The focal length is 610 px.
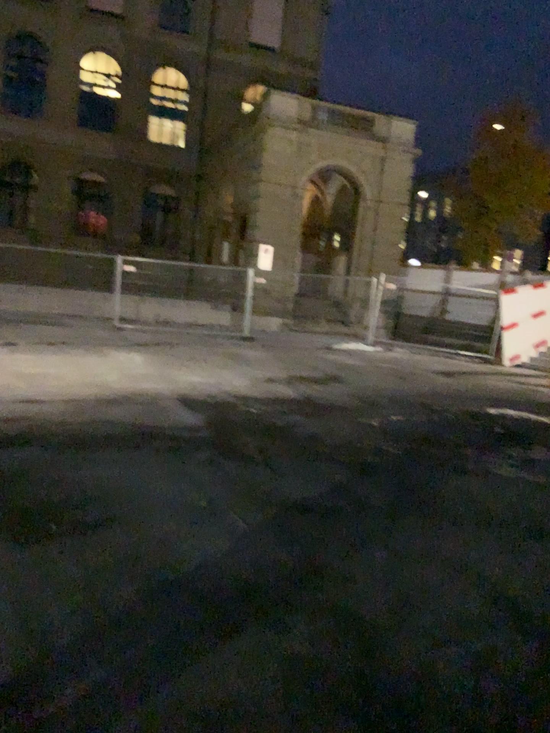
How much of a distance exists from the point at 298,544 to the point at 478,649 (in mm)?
1259

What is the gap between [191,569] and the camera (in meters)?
3.25

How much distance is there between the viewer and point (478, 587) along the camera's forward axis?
130 inches

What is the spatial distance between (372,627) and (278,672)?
22.9 inches

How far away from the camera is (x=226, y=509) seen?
4.13 m

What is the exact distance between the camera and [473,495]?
15.8ft

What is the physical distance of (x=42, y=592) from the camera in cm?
292

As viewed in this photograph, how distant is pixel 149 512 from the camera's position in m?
3.96

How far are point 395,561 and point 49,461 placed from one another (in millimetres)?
2807

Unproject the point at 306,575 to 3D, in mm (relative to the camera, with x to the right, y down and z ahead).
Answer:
(174, 1161, 3283)

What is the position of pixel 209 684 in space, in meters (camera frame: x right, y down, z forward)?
(-0.25, 1.24, 2.33)

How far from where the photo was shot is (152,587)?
3.03m

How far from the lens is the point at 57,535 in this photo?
3557 millimetres

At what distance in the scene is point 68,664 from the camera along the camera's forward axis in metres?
2.38

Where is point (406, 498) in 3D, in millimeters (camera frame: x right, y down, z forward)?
(1002, 1054, 4629)
